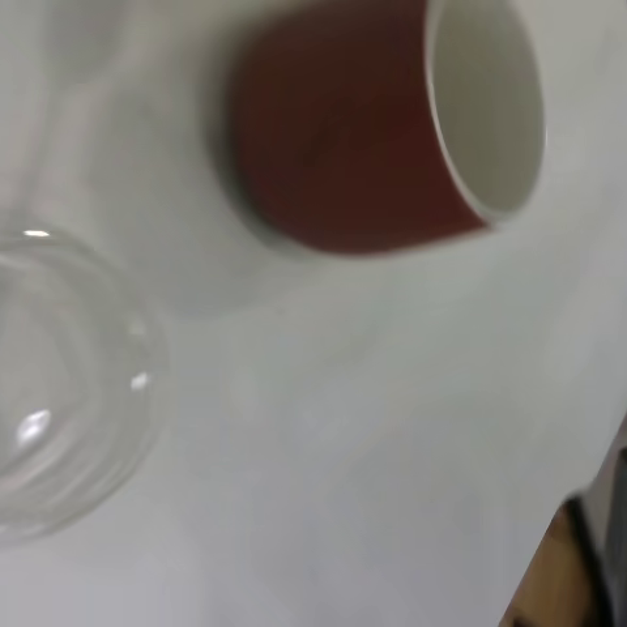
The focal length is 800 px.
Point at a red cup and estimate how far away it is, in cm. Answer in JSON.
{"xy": [384, 118], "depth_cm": 23.7}
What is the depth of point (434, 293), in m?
0.39
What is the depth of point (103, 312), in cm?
24.4
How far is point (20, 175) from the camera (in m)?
0.22
